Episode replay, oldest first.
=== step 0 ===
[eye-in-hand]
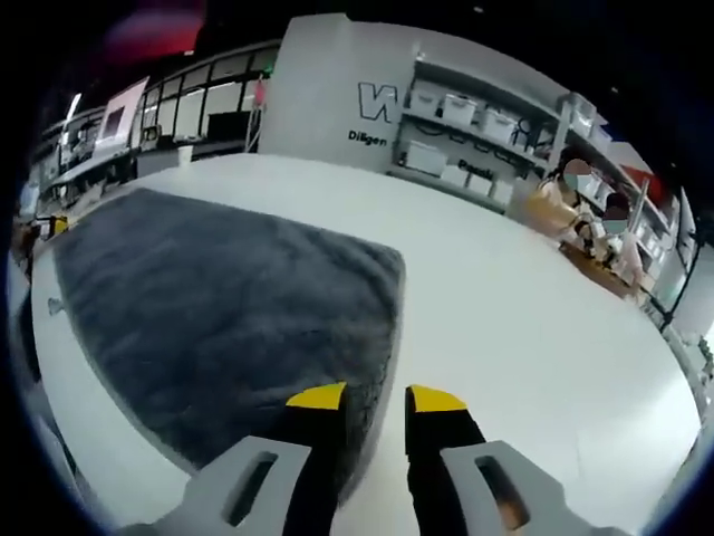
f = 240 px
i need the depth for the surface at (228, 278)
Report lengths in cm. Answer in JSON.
{"estimate_cm": 20.1}

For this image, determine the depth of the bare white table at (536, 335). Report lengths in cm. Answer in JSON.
{"estimate_cm": 23.5}

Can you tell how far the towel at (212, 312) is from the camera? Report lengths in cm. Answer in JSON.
{"estimate_cm": 16.1}

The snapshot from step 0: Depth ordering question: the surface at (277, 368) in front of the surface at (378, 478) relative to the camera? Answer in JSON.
{"estimate": false}

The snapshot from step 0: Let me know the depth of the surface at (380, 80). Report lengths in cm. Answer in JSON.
{"estimate_cm": 197.5}

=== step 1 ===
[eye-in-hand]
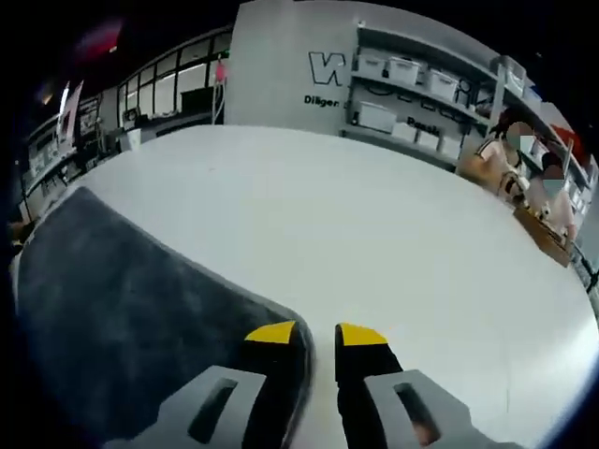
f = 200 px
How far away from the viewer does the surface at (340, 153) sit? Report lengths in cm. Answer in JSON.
{"estimate_cm": 52.2}

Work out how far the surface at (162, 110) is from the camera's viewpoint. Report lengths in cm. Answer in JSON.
{"estimate_cm": 305.8}

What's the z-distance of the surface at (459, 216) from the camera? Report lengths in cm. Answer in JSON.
{"estimate_cm": 32.8}

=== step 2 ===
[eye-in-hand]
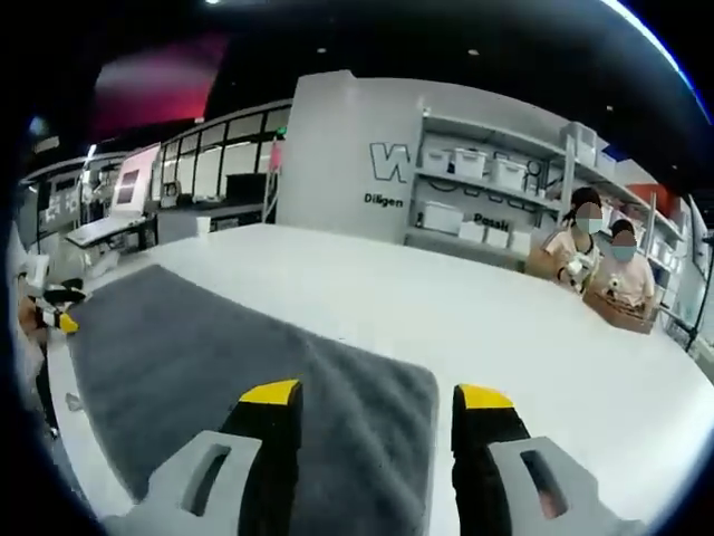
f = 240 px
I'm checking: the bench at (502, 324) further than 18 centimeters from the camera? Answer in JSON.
{"estimate": true}

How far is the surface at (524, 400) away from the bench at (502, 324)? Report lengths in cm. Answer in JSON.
{"estimate_cm": 23.1}

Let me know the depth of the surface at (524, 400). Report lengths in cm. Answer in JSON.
{"estimate_cm": 23.4}

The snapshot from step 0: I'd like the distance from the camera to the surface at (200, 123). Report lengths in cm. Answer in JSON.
{"estimate_cm": 286.3}

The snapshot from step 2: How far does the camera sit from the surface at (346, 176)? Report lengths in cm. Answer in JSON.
{"estimate_cm": 267.5}

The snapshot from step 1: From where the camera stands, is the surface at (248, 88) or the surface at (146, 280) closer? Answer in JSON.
{"estimate": "surface at (146, 280)"}

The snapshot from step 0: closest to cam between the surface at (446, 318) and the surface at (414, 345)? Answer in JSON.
{"estimate": "surface at (414, 345)"}

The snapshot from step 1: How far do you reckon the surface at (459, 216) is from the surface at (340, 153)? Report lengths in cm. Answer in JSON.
{"estimate_cm": 35.3}

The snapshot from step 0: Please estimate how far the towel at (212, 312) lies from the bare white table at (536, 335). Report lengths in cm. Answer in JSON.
{"estimate_cm": 34.7}

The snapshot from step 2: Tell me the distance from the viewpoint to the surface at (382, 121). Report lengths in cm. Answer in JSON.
{"estimate_cm": 235.8}

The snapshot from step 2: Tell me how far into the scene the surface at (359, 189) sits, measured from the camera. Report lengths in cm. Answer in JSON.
{"estimate_cm": 268.6}

